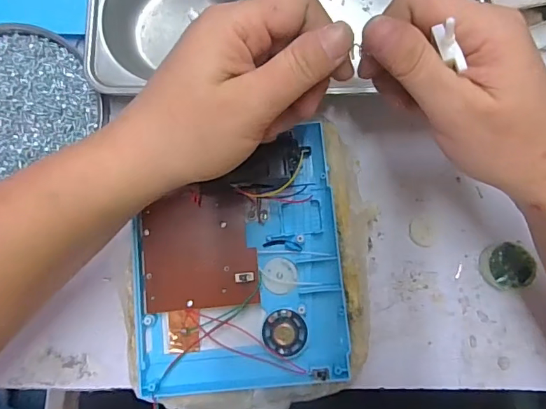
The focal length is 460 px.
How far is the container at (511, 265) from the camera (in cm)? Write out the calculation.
Endpoints: (479, 265), (537, 265)
True span: about 4.1 cm
Span in the image = 537 - 479 = 58 px
Depth = focal length * true span / span in the image = 460 * 4.1 / 58 = 32.5 cm
